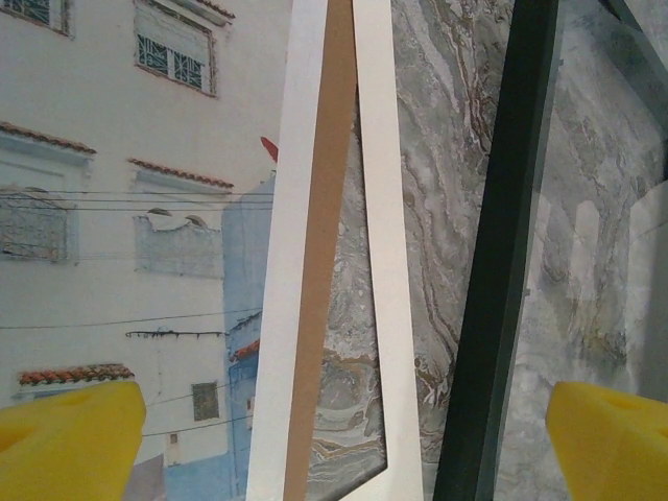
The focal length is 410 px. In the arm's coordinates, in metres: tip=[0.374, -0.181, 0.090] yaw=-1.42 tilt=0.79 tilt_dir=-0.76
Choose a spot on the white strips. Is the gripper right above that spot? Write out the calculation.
White strips: at (287, 261)
Where the gripper would land: (222, 347)
Gap right in the picture ≈ 0.027 m
Gap up in the picture ≈ 0.031 m
Picture right, in the arm's axes = (cos(yaw), sin(yaw)) = (cos(-1.42), sin(-1.42)) = (0.150, -0.989)
Picture up, in the arm's axes = (-sin(yaw), cos(yaw)) = (0.989, 0.150)
Move = gap right × picture right + gap up × picture up = 0.027 × (0.150, -0.989) + 0.031 × (0.989, 0.150) = (0.035, -0.022) m
Goal = tip + move = (0.374, -0.181) + (0.035, -0.022) = (0.409, -0.203) m
Distance to move = √(0.035² + (-0.022)²) = 0.041 m
Lined up (within 0.02 m)? 0.041 ≥ 0.02, so no
